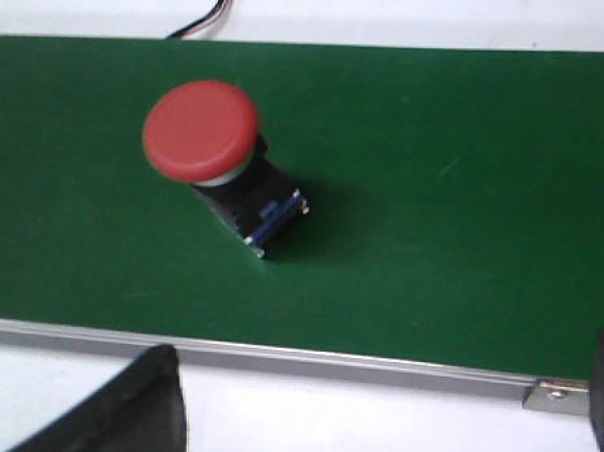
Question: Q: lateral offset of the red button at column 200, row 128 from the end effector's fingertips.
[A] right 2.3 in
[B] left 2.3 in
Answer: [B]

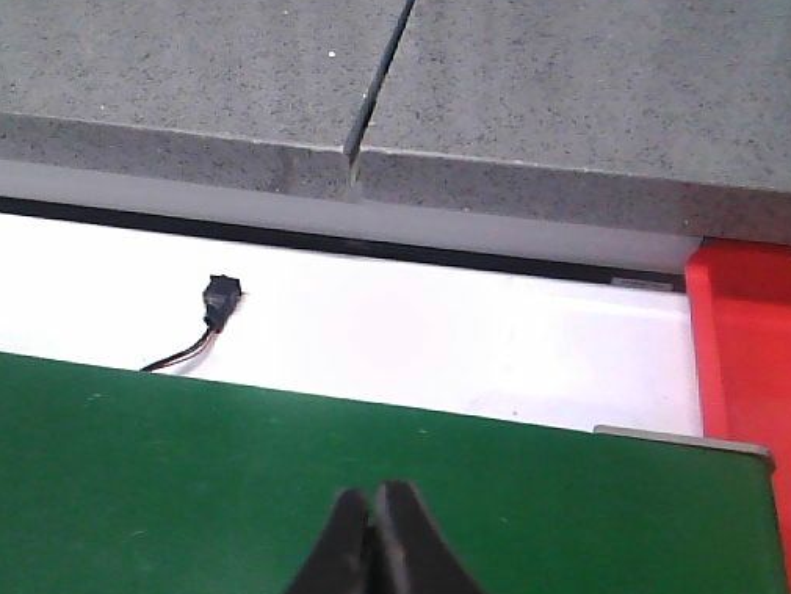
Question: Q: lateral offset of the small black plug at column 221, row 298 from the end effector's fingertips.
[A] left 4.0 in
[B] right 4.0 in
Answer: [A]

